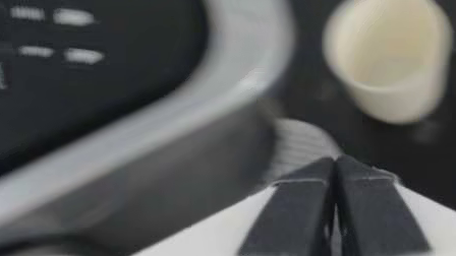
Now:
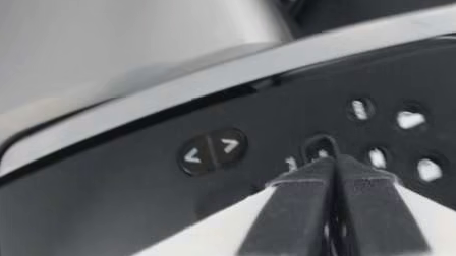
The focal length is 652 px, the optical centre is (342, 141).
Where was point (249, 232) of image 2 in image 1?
on the gripper
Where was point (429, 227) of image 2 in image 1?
on the gripper
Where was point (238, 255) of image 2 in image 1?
on the gripper
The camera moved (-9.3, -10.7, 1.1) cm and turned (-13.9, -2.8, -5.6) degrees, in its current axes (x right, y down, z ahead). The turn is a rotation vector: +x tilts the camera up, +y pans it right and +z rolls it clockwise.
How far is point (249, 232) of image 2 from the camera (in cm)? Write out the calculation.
In image 1: it moves with the camera, so can't triangulate
Depth ≈ 7.9 cm
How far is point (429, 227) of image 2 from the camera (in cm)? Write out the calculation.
In image 1: it moves with the camera, so can't triangulate
Depth ≈ 8.0 cm
